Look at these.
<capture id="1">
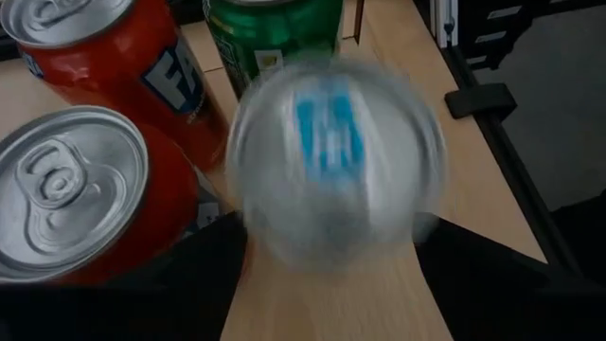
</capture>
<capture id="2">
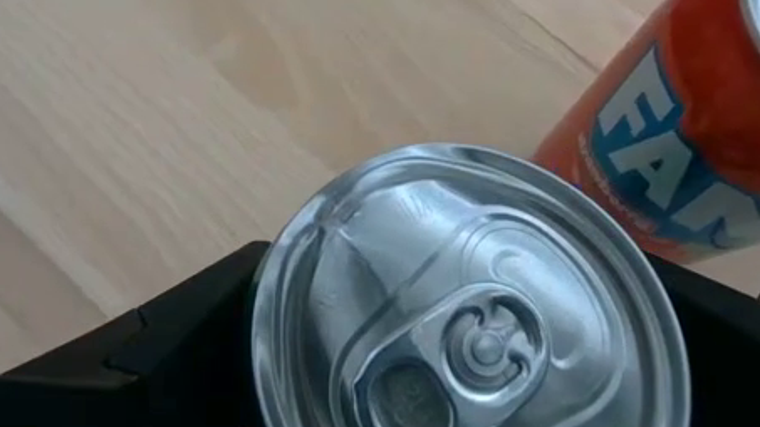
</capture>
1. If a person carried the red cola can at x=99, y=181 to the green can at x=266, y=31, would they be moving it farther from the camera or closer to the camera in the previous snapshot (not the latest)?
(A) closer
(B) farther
(B) farther
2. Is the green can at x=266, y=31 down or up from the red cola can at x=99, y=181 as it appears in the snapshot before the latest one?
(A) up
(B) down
(A) up
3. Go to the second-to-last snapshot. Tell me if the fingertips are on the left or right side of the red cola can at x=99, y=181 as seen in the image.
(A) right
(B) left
(A) right
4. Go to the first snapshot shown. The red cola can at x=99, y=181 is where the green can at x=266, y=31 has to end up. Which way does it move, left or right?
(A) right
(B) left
(B) left
